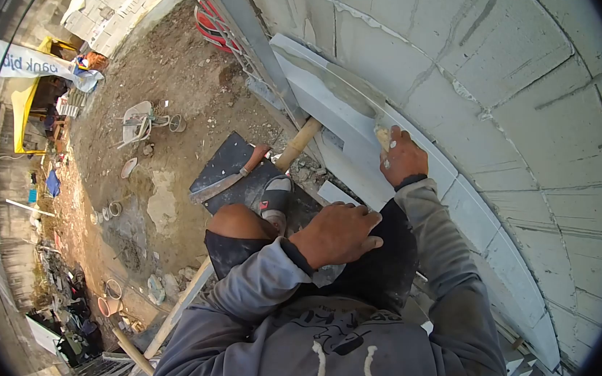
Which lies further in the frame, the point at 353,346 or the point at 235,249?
the point at 235,249

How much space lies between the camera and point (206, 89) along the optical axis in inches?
122.84

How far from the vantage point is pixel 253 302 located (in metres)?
0.281

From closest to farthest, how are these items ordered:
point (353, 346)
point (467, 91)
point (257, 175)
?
point (353, 346), point (467, 91), point (257, 175)

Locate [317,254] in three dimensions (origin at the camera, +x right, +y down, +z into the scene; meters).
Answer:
(0.021, 0.083, 0.269)

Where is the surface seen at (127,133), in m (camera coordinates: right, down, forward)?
(-3.128, -0.943, 3.049)

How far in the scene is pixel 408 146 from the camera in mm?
359

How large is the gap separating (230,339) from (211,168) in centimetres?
69.1

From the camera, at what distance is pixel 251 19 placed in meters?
0.269

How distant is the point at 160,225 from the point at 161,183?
659 millimetres

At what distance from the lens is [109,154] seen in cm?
380.3

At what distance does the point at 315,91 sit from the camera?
1.543ft

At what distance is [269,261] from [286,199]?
0.459m

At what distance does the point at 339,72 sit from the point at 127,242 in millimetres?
4859

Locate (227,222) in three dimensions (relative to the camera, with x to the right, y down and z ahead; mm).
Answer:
(-114, 55, 332)

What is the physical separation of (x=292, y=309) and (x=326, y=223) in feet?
0.601

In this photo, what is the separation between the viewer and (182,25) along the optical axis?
11.029 ft

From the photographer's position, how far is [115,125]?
374.2cm

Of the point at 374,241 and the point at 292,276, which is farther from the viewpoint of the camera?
the point at 374,241

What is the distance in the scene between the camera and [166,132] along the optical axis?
3155 millimetres

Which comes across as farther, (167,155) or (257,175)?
(167,155)

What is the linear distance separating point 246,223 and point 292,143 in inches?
21.54

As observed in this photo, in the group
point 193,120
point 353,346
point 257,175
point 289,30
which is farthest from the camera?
point 193,120
